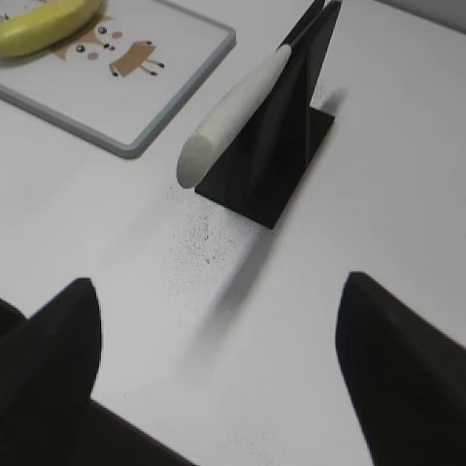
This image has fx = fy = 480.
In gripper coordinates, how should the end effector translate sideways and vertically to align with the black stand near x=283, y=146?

The gripper should go 62 mm right and 49 mm down.

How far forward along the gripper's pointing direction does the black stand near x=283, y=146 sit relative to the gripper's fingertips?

321 mm along the approach axis.

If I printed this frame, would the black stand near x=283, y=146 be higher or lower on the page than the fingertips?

In the frame, the black stand near x=283, y=146 appears higher than the fingertips.

